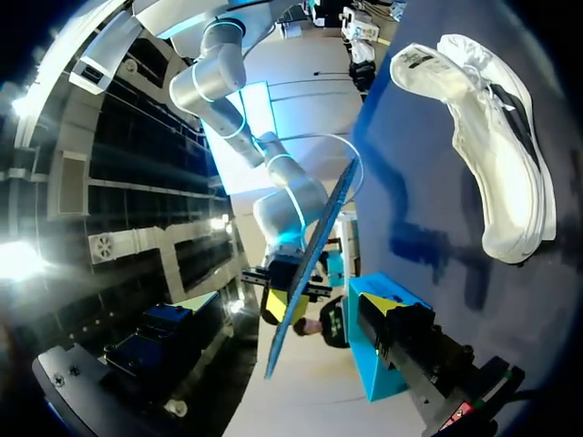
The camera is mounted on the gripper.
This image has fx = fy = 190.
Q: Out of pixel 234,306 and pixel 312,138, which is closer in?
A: Pixel 312,138.
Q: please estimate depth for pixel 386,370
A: 0.33 m.
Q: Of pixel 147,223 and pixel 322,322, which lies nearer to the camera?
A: Pixel 322,322.
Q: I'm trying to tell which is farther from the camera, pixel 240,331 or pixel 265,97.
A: Pixel 240,331.
